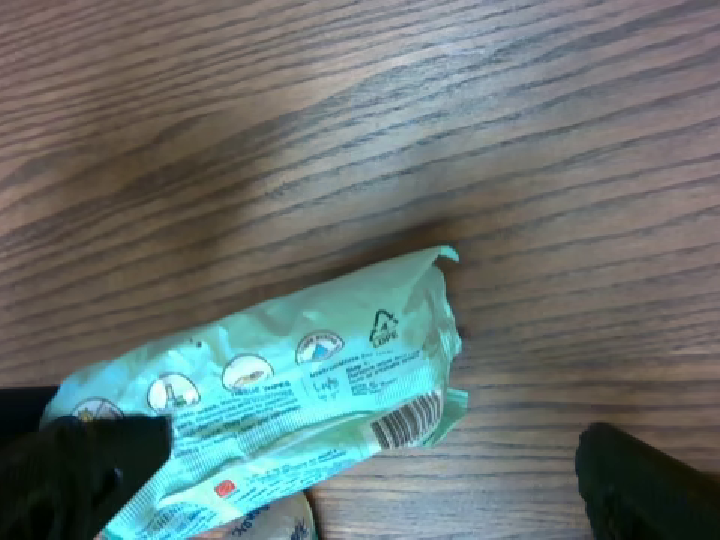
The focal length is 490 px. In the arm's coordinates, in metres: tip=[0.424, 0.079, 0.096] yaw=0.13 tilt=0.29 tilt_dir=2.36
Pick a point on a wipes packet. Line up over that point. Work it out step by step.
Wipes packet: pixel (299, 387)
Where the gripper would land: (372, 369)
Error right in the image ≈ -0.018 m
Error up in the image ≈ -0.003 m
Image right, in the arm's axes = (cos(yaw), sin(yaw)) = (cos(0.13), sin(0.13)) = (0.992, 0.130)
Image up, in the arm's axes = (-sin(yaw), cos(yaw)) = (-0.130, 0.992)
Move = error right × image right + error up × image up = -0.018 × (0.992, 0.130) + (-0.003) × (-0.130, 0.992) = (-0.017, -0.005) m
New position = tip + move = (0.424, 0.079) + (-0.017, -0.005) = (0.407, 0.074) m
Distance to move = √((-0.017)² + (-0.005)²) = 0.018 m
Lined up to begin with (within 0.02 m)? 0.018 < 0.02, so yes
